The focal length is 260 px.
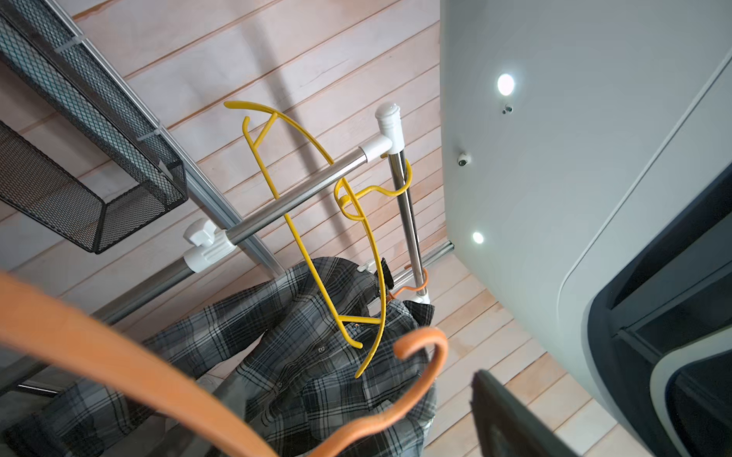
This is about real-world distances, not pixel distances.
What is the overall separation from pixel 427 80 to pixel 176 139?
1.702 ft

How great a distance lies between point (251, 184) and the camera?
52.5cm

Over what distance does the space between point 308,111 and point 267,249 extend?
29.7cm

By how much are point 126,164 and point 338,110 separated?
1.186 feet

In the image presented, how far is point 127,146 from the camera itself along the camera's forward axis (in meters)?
0.28

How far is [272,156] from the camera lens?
1.693 feet

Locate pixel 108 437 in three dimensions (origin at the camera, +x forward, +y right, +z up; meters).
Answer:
(0.404, -0.422, -0.321)

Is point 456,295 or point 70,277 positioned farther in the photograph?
point 456,295

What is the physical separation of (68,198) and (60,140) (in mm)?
101

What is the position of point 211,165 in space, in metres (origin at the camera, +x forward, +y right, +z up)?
(0.468, -0.281, 0.108)

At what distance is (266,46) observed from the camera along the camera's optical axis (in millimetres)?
410

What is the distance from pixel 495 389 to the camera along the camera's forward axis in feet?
0.27

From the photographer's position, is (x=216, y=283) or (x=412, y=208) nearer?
(x=412, y=208)

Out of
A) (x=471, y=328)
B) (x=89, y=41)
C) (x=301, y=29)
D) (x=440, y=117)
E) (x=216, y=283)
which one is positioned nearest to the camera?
(x=89, y=41)

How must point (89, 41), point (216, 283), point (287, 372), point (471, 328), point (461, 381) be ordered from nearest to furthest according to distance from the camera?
1. point (89, 41)
2. point (287, 372)
3. point (216, 283)
4. point (461, 381)
5. point (471, 328)

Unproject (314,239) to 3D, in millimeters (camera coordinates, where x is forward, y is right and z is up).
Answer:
(693, -138, -28)

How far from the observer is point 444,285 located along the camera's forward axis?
937 millimetres

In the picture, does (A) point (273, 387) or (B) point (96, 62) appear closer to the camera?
(B) point (96, 62)

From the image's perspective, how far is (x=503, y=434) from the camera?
0.08m

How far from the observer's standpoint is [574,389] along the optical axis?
0.72 meters

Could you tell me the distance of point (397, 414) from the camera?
0.10 meters

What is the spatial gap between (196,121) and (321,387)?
47.7 centimetres

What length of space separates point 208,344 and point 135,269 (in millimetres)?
204
